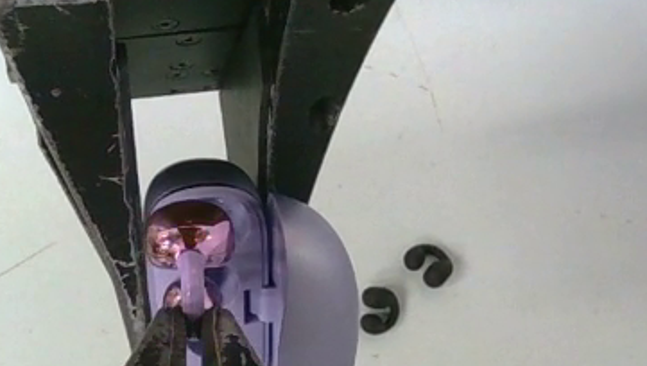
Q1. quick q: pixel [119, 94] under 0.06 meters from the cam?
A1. Nope.

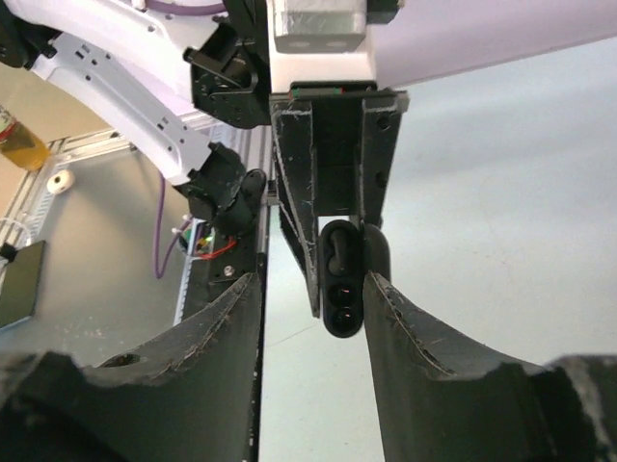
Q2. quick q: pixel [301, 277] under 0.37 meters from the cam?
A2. Nope.

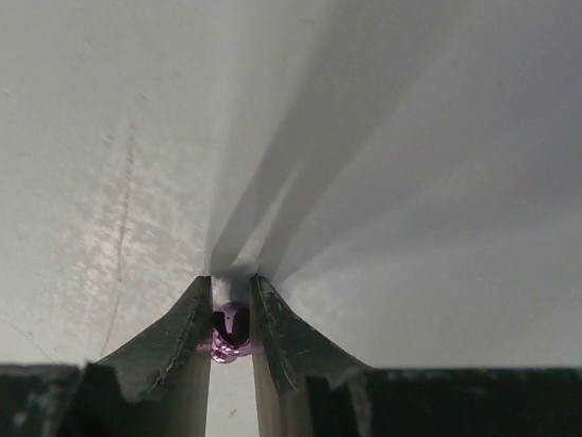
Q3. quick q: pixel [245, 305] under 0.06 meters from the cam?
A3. Nope.

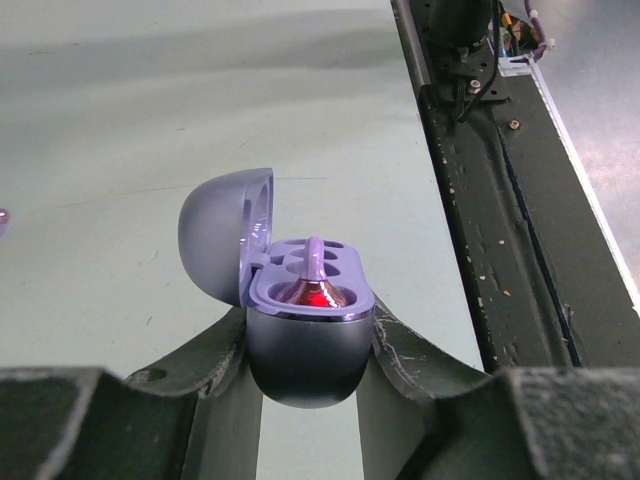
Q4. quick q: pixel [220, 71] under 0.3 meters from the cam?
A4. Nope.

